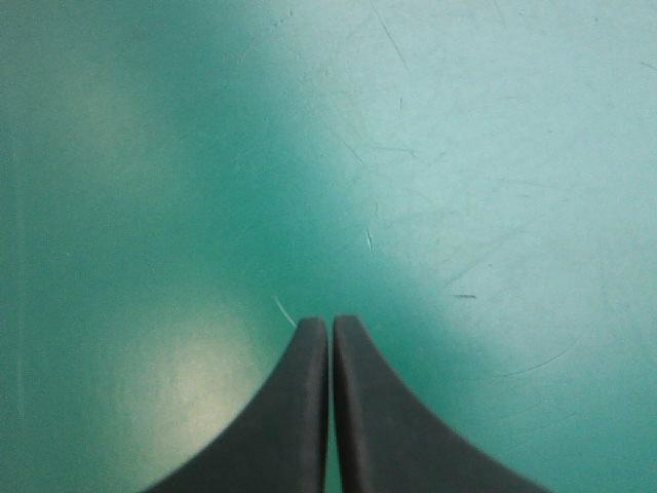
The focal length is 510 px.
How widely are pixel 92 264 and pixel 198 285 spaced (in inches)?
2.25

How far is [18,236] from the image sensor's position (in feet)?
0.88

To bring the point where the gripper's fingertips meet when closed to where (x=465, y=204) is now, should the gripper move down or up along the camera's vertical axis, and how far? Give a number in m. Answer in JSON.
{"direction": "up", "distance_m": 0.039}

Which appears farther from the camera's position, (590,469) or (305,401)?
(590,469)

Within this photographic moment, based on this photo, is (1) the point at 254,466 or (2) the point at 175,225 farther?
(2) the point at 175,225

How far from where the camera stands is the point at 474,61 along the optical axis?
249 mm

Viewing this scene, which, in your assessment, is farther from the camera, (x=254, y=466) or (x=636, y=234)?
(x=636, y=234)

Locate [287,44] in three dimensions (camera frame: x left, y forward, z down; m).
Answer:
(0.019, 0.263, -0.091)

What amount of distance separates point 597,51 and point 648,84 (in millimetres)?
27

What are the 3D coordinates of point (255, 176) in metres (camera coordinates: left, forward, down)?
(0.035, 0.256, -0.023)

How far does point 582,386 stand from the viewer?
22.4cm

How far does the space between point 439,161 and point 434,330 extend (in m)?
0.08

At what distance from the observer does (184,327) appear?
250 mm

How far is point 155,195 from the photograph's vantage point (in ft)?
0.86

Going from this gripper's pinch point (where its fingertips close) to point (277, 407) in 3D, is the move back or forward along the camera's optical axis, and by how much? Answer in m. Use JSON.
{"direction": "back", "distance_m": 0.041}

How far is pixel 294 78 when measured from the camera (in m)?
0.26

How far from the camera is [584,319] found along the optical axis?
22.7 cm

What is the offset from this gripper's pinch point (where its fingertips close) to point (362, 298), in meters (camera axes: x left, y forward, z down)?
(-0.017, 0.121, 0.005)

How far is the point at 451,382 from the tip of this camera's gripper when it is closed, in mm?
131

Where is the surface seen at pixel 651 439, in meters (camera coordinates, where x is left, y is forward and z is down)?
(-0.139, 0.217, 0.093)

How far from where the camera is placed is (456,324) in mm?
234

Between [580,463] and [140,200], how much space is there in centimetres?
23.8

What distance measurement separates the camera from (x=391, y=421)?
0.07 m

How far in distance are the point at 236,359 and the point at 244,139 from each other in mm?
110

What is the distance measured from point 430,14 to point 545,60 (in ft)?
0.20
